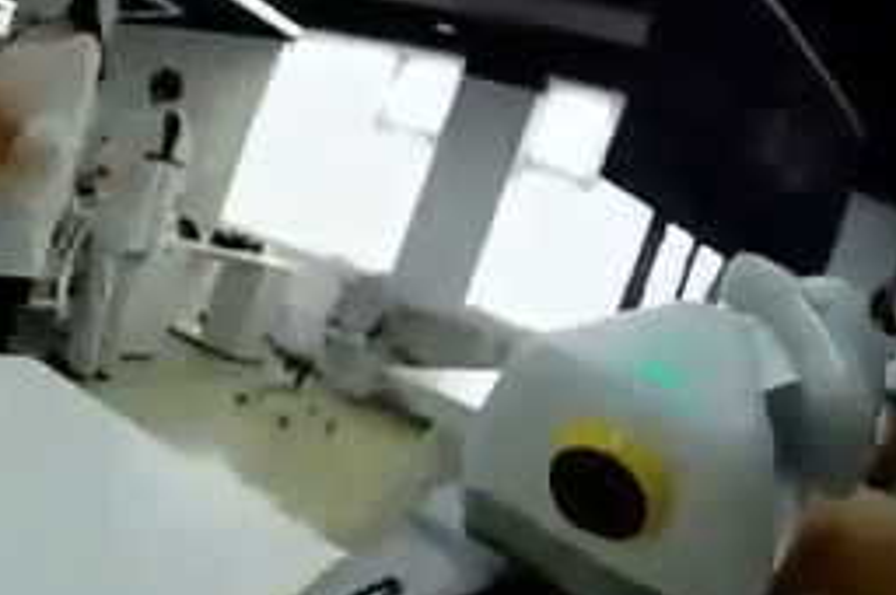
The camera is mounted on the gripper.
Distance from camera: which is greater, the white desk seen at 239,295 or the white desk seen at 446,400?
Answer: The white desk seen at 239,295
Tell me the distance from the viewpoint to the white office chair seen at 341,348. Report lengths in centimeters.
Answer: Approx. 480.7 centimetres
